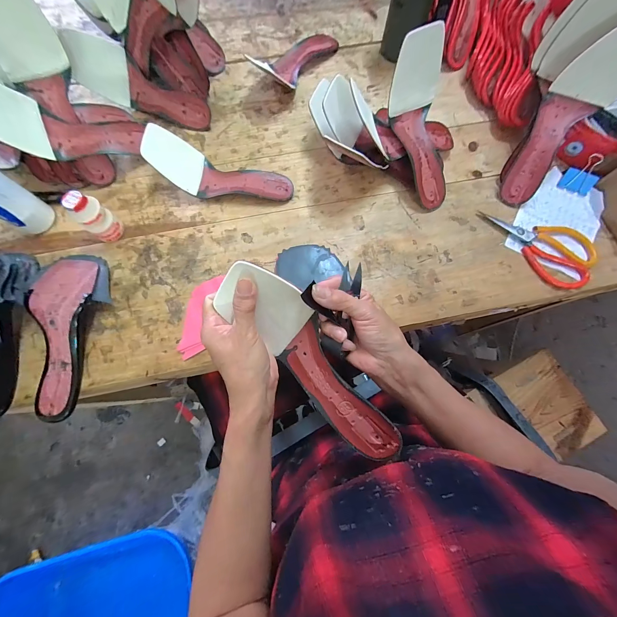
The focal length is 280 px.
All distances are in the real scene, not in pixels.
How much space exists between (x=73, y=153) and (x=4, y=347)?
12.67 inches

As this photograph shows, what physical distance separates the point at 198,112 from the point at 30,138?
26.0cm

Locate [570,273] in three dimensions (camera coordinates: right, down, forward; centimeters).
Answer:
(43.0, -5.7, 46.0)

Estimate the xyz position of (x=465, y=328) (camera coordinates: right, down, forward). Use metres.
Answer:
(0.514, 0.064, 0.918)

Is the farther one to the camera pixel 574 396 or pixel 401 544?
pixel 574 396

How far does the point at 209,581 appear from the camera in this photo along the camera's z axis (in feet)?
0.84

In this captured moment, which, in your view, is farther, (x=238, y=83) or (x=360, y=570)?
(x=238, y=83)

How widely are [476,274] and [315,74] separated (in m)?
0.52

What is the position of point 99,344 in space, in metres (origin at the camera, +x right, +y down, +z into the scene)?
(-0.316, 0.055, 0.424)

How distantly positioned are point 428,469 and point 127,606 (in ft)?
4.16

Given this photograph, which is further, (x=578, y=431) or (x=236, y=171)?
(x=578, y=431)

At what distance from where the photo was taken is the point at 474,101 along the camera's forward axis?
57.3 cm

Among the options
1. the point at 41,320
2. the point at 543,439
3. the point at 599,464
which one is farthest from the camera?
the point at 599,464

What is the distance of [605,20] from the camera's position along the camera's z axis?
40.3cm

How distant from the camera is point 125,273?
0.46 m

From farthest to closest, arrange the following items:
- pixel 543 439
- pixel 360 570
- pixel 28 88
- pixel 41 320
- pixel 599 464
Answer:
1. pixel 599 464
2. pixel 543 439
3. pixel 28 88
4. pixel 41 320
5. pixel 360 570

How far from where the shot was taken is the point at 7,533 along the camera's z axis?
92.0cm

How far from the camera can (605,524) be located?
0.588 feet

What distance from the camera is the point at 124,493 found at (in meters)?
0.97

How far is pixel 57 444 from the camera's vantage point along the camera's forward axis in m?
0.99

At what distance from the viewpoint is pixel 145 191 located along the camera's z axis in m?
0.50

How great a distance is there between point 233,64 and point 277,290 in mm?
586

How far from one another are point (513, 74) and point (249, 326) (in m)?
0.69
